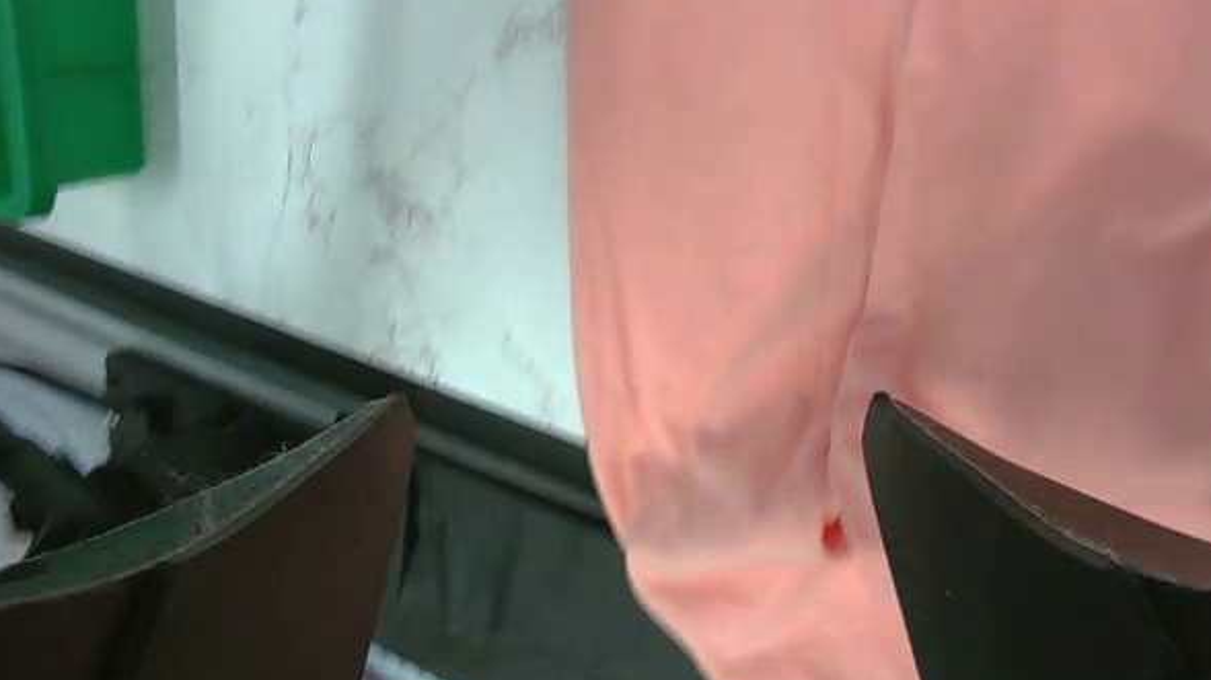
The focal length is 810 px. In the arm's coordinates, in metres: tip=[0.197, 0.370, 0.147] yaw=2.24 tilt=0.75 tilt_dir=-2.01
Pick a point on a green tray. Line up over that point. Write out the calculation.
Green tray: pixel (66, 107)
Where the gripper would land: (793, 294)
Offset right in the picture: about -0.303 m
Offset up in the picture: about 0.066 m
Picture right, in the arm's axes = (cos(yaw), sin(yaw)) = (cos(2.24), sin(2.24)) = (-0.620, 0.784)
Picture up, in the arm's axes = (-sin(yaw), cos(yaw)) = (-0.784, -0.620)
Move = offset right * picture right + offset up * picture up = -0.303 * (-0.620, 0.784) + 0.066 * (-0.784, -0.620) = (0.136, -0.278) m
Goal = tip + move = (0.197, 0.370) + (0.136, -0.278) = (0.333, 0.092) m
Length of the move = sqrt(0.136^2 + (-0.278)^2) = 0.309 m
Lined up to begin with (within 0.02 m)? 0.309 >= 0.02, so no
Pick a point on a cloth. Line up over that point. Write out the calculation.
Cloth: pixel (922, 81)
Where the gripper would land: (793, 294)
Offset right in the picture: about 0.038 m
Offset up in the picture: about 0.068 m
Picture right, in the arm's axes = (cos(yaw), sin(yaw)) = (cos(2.24), sin(2.24)) = (-0.620, 0.784)
Picture up, in the arm's axes = (-sin(yaw), cos(yaw)) = (-0.784, -0.620)
Move = offset right * picture right + offset up * picture up = 0.038 * (-0.620, 0.784) + 0.068 * (-0.784, -0.620) = (-0.077, -0.012) m
Goal = tip + move = (0.197, 0.370) + (-0.077, -0.012) = (0.120, 0.358) m
Length of the move = sqrt((-0.077)^2 + (-0.012)^2) = 0.078 m
Lined up to begin with (within 0.02 m)? 0.078 >= 0.02, so no
